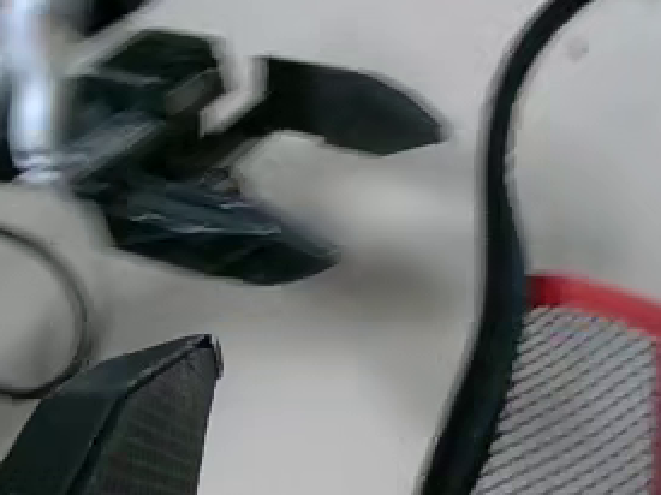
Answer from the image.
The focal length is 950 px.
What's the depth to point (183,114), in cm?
30.5 cm
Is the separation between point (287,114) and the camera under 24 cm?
no
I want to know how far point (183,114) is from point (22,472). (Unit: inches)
9.5 in
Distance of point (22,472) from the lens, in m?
0.072 m
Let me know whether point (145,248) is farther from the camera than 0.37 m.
no
